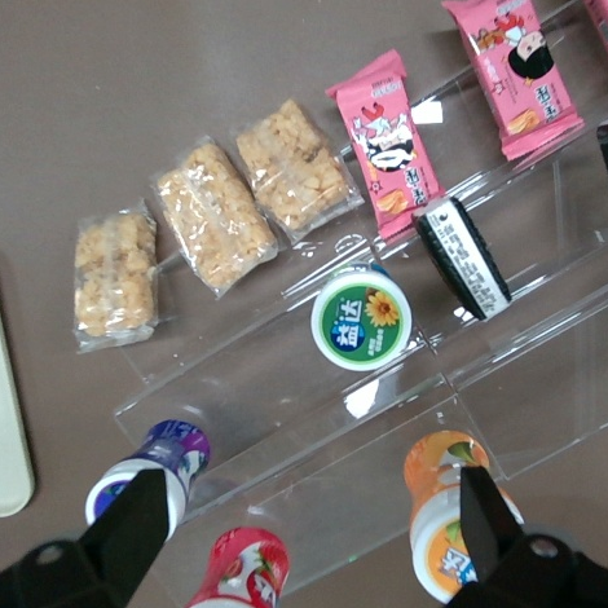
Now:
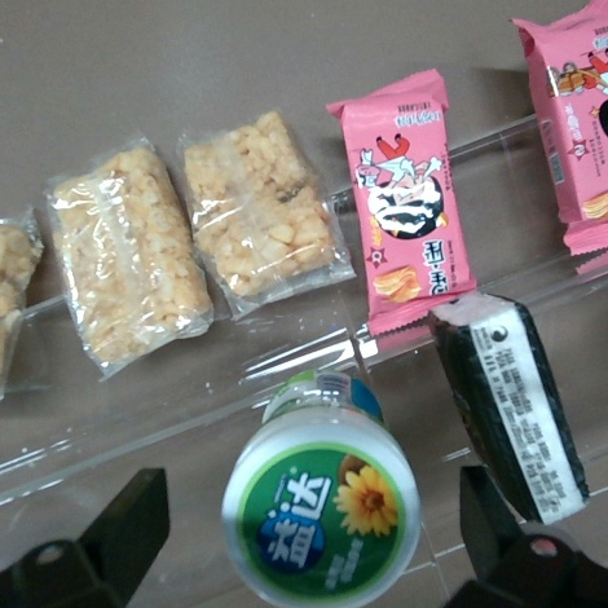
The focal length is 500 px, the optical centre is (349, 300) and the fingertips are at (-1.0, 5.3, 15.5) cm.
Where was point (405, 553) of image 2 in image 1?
[405, 332]
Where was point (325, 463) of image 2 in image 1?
[357, 293]
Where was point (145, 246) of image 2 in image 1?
[226, 208]
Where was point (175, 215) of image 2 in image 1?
[239, 184]
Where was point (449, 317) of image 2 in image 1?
[418, 213]
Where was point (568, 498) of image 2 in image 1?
[498, 301]
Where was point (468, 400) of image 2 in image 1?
[436, 258]
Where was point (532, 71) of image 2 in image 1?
[461, 36]
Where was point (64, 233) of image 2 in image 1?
[170, 211]
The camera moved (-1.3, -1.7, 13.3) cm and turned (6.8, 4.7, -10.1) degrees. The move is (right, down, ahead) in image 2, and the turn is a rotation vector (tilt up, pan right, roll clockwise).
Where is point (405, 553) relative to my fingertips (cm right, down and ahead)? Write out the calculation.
In image 1: (405, 332)
Lens distortion: small
Without the rotation = (405, 332) rotated by (-6.8, -4.7, 10.1) degrees = (353, 398)
Disparity in y = 398 − 553 = -155 px
Pixels from centre = 398 − 300 = 98 px
Depth = (focal length × move down − pixels from centre × move ahead) / disparity = (500 × (-1.7) − 98 × 13.3) / (-155) = (-850 − 1303.4) / (-155) = -2153.4 / (-155) = 13.9 cm
Right of the camera = (x − centre x) × depth / focal length = (405 − 349) × 13.9 / 500 = 1.6 cm
Down from the camera = (y − centre y) × depth / focal length = (553 − 300) × 13.9 / 500 = 7.0 cm
From the fingertips = (right, down, depth) − fingertips = (1.6, 7.0, 13.9) − (-1.0, 5.3, 15.5) = (2.6, 1.7, -1.6) cm
Between the fingers? maybe
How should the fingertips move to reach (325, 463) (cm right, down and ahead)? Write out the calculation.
In image 1: (357, 293)
Lens distortion: small
Without the rotation = (357, 293) rotated by (-6.8, -4.7, 10.1) degrees = (312, 350)
Disparity in y = 350 − 463 = -113 px
Pixels from centre = 350 − 300 = 50 px
Depth = (focal length × move down − pixels from centre × move ahead) / disparity = (500 × (-1.7) − 50 × 13.3) / (-113) = (-850 − 665) / (-113) = -1515 / (-113) = 13.4 cm
Right of the camera = (x − centre x) × depth / focal length = (325 − 349) × 13.4 / 500 = -0.6 cm
Down from the camera = (y − centre y) × depth / focal length = (463 − 300) × 13.4 / 500 = 4.4 cm
From the fingertips = (right, down, depth) − fingertips = (-0.6, 4.4, 13.4) − (-1.0, 5.3, 15.5) = (0.4, -0.9, -2.1) cm
Between the fingers? maybe
